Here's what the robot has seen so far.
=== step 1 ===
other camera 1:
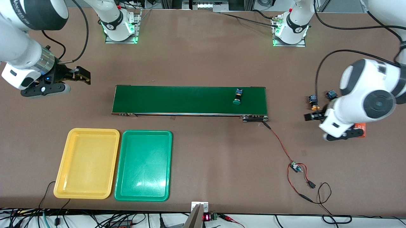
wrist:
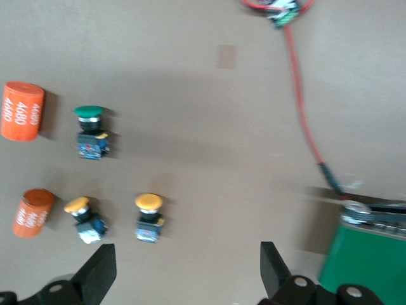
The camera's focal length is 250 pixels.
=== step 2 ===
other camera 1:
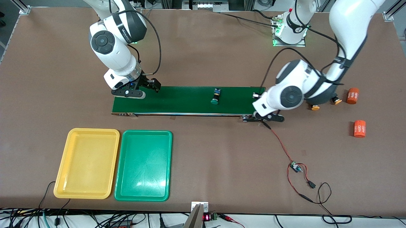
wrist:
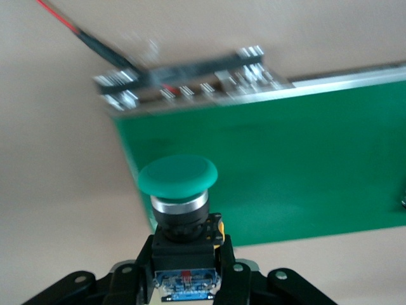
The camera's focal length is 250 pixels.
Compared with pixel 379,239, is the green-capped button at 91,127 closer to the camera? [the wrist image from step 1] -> no
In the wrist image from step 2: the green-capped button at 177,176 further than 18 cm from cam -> no
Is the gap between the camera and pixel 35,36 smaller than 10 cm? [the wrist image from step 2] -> no
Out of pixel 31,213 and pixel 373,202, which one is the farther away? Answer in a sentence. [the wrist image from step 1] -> Of pixel 31,213 and pixel 373,202, the more remote from the camera is pixel 31,213.
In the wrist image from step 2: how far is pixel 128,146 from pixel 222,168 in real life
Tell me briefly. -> The 3D distance between pixel 222,168 and pixel 128,146 comes to 7.6 cm.
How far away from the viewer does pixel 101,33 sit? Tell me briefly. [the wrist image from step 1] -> The photo places pixel 101,33 at a depth of 34.1 cm.
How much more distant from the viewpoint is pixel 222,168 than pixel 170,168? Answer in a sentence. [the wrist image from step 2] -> The depth offset of pixel 222,168 relative to pixel 170,168 is 7.2 cm.
